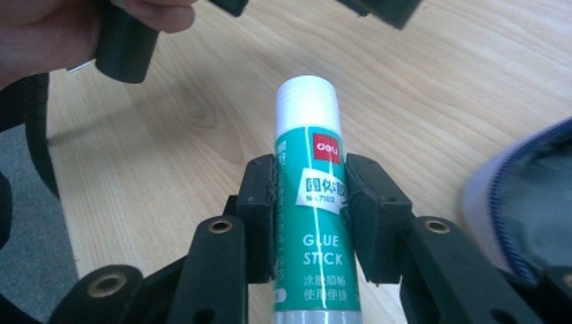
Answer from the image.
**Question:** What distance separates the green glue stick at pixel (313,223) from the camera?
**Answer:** 79 mm

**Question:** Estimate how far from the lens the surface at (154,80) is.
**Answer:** 231 mm

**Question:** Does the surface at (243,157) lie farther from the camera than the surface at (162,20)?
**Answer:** Yes

